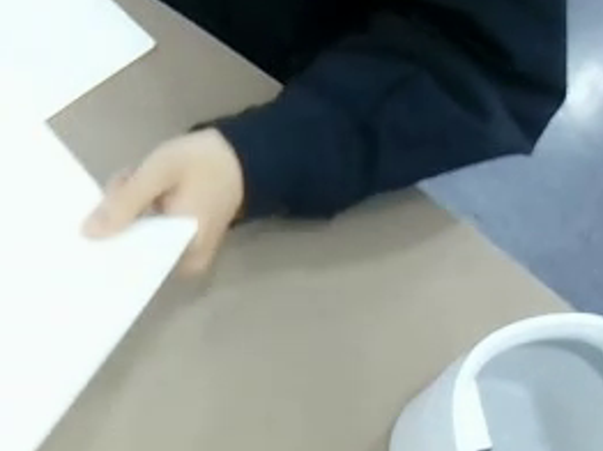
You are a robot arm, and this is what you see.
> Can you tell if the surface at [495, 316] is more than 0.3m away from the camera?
yes
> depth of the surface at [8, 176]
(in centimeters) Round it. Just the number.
55
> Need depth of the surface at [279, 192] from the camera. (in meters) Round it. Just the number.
0.53
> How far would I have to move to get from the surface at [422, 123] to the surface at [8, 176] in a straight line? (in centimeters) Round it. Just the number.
28
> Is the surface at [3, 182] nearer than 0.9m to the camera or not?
yes
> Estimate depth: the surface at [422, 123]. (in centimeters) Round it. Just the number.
55
